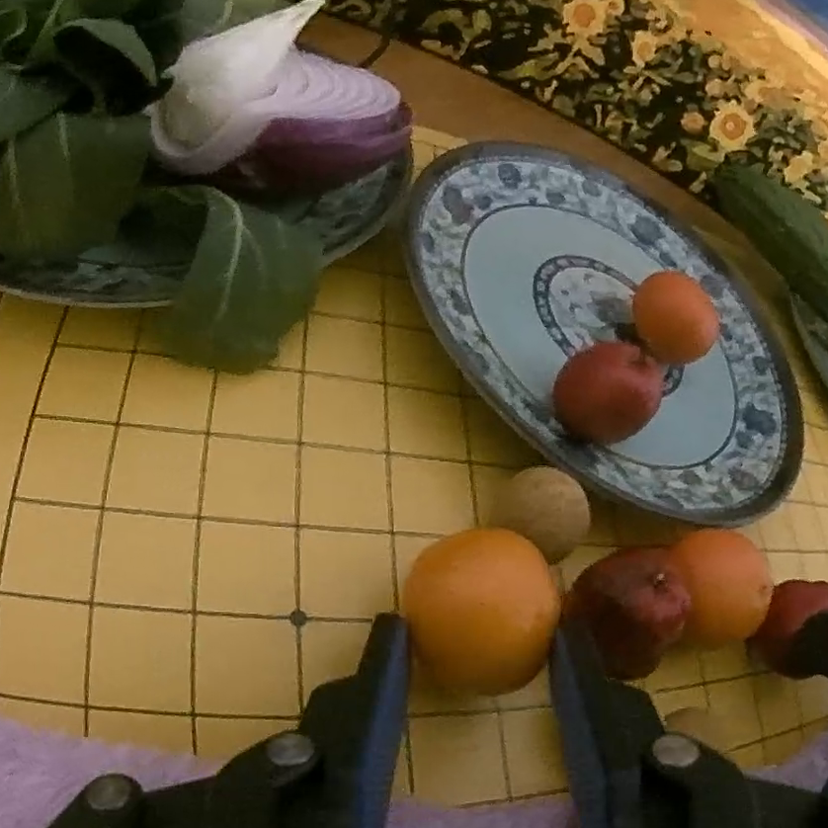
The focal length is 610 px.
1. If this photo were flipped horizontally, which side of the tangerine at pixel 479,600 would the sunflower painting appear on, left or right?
left
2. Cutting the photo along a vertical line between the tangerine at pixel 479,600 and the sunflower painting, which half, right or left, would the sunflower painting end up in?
right
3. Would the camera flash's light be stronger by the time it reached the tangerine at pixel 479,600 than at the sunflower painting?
yes
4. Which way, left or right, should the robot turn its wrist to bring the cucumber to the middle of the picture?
right
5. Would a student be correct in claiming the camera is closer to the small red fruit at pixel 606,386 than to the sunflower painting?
yes
